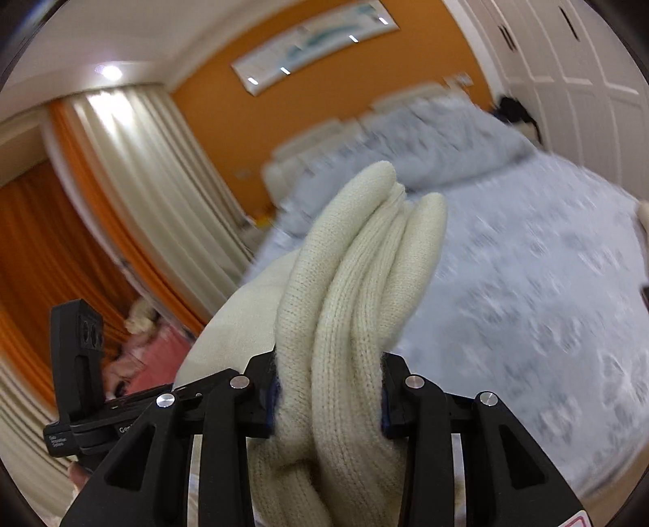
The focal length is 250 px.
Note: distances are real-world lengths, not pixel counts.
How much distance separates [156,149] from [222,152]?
67.6 centimetres

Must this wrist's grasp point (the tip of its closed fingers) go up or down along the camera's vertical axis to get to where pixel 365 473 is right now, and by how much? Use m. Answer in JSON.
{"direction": "down", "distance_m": 0.036}

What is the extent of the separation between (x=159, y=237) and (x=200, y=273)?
41.2cm

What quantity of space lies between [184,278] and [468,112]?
224.8 cm

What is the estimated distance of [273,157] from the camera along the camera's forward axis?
2000mm

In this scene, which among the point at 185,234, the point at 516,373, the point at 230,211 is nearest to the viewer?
the point at 516,373

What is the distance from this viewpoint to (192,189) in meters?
1.806

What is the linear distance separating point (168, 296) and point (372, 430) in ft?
5.323

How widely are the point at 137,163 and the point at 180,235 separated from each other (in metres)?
0.692

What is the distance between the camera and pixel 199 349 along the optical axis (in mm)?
145

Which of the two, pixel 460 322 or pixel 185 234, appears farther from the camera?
pixel 185 234

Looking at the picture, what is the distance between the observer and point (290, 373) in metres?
0.088

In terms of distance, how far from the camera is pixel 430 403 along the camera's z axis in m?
0.068

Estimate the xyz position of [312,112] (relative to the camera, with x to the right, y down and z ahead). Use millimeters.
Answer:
(-108, -1284, 1725)

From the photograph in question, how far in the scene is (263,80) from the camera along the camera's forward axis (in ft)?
5.152

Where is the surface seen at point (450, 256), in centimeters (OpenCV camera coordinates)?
(34.7, -4.7, 64.7)

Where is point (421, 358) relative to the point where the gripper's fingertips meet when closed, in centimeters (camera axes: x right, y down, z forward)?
(18.7, 13.3, 32.4)

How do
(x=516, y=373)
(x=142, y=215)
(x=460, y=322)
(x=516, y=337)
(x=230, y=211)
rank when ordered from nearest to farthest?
(x=516, y=373), (x=516, y=337), (x=460, y=322), (x=142, y=215), (x=230, y=211)

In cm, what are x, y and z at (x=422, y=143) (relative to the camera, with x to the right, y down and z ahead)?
(56.4, -76.3, 126.8)

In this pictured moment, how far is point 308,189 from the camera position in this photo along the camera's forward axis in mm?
1531

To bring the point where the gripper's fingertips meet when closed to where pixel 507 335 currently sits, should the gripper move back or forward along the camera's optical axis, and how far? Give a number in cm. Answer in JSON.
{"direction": "forward", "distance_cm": 24.9}

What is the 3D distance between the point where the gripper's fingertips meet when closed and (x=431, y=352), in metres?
0.403

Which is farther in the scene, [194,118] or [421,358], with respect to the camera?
[194,118]

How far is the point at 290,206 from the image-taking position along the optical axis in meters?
1.686

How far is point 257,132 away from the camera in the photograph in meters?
1.891

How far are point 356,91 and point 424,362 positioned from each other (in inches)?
76.63

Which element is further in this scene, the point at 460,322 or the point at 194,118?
the point at 194,118
